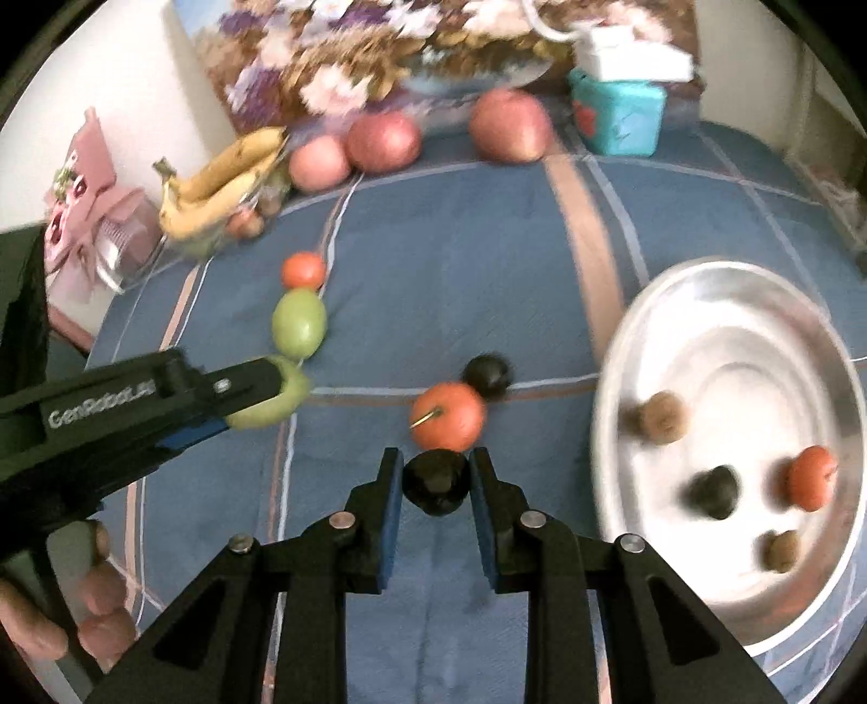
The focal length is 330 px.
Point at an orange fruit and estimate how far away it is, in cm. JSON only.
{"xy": [455, 424], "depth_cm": 15.5}
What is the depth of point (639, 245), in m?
0.190
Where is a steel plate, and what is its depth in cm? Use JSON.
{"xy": [715, 355], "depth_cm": 15.2}
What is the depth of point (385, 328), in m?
0.218
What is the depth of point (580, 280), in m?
0.193
